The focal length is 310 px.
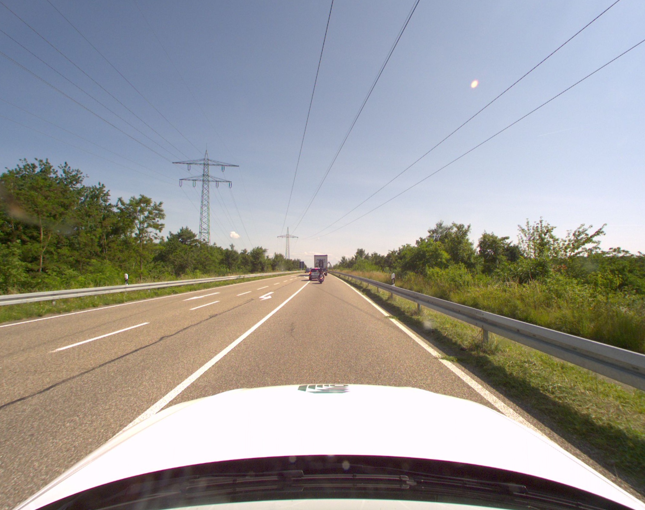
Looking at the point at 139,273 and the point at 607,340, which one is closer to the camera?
the point at 607,340

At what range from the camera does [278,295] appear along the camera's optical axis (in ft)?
55.3

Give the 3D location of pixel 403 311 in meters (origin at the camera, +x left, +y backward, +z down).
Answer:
(-2.65, -10.05, 1.82)

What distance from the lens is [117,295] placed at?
13734mm

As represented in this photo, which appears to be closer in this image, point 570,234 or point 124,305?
point 124,305

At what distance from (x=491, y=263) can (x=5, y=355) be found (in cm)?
2460

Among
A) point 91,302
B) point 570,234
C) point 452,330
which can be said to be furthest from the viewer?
point 570,234

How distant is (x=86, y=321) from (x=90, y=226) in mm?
22074

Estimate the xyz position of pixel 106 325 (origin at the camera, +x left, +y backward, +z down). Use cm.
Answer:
(593, -837, 192)

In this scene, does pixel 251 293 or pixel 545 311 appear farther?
pixel 251 293

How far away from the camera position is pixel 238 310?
36.8ft

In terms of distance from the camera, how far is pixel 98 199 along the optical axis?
103 ft

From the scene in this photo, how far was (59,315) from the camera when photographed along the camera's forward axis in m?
10.3

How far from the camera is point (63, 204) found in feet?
74.8

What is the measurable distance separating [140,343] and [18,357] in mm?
1882

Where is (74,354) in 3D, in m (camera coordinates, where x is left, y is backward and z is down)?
(4.46, -5.45, 1.77)

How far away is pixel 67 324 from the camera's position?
859cm

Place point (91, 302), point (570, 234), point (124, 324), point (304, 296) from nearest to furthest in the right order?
point (124, 324), point (91, 302), point (304, 296), point (570, 234)

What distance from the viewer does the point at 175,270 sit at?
3876 centimetres

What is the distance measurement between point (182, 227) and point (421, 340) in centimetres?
8006

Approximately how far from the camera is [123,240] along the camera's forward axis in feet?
98.1

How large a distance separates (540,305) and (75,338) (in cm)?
1242

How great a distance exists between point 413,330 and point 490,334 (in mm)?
2069
